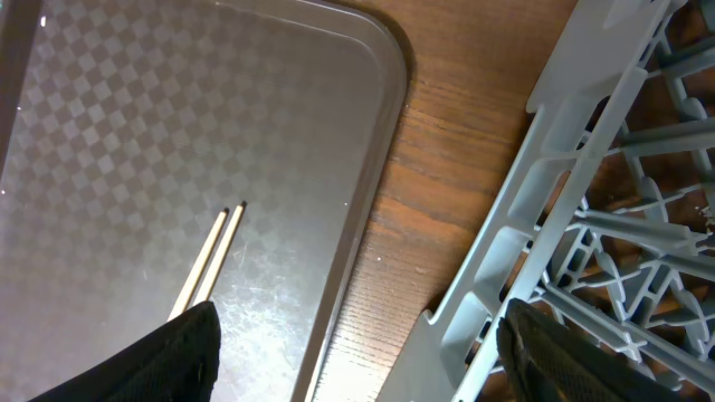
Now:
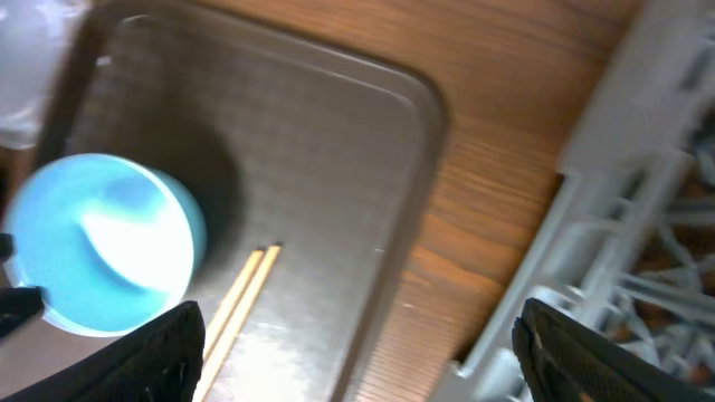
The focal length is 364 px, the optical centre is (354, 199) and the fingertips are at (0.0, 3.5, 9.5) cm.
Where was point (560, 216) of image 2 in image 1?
[525, 154]
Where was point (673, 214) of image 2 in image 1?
[643, 147]
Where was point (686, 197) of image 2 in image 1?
[652, 127]
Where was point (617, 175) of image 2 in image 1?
[581, 104]
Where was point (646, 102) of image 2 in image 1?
[613, 21]
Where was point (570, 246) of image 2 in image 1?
[534, 184]
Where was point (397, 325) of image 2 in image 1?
[368, 279]
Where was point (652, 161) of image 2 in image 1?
[617, 83]
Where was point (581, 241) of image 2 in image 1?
[545, 178]
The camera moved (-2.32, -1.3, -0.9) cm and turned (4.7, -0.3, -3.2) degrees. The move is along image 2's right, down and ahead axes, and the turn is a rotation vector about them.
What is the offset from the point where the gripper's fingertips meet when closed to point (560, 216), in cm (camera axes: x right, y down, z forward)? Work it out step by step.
In image 1: (525, 154)
Lens distortion: small
With the camera's turn undone = (525, 154) rotated by (-4.7, 0.3, 3.2) degrees = (528, 194)
Parallax in x = 528 - 560 = -32 px
Pixels from centre = 528 - 354 = 174 px
Depth = (focal length * move right - pixels from centre * move ahead) / parallax = (364 * (-2.32) - 174 * (-0.9)) / (-32) = (-844.48 - (-156.6)) / (-32) = -687.88 / (-32) = 21.5 cm
Right of the camera = (x - centre x) * depth / focal length = (560 - 354) * 21.5 / 364 = 12.2 cm
Down from the camera = (y - centre y) * depth / focal length = (216 - 199) * 21.5 / 364 = 1.0 cm
Offset = (right, down, depth) - fingertips = (12.2, 1.0, 21.5) - (0.0, 3.5, 9.5) = (12.2, -2.5, 12.0) cm
Between the fingers? no
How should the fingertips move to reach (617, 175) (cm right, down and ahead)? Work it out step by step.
In image 1: (581, 104)
Lens distortion: small
With the camera's turn undone = (581, 104) rotated by (-4.7, 0.3, 3.2) degrees = (584, 148)
Parallax in x = 584 - 617 = -33 px
Pixels from centre = 584 - 354 = 230 px
Depth = (focal length * move right - pixels from centre * move ahead) / parallax = (364 * (-2.32) - 230 * (-0.9)) / (-33) = (-844.48 - (-207)) / (-33) = -637.48 / (-33) = 19.3 cm
Right of the camera: about 14.1 cm
Down from the camera: about -1.3 cm
Offset = (right, down, depth) - fingertips = (14.1, -1.3, 19.3) - (0.0, 3.5, 9.5) = (14.1, -4.8, 9.8) cm
Between the fingers? no
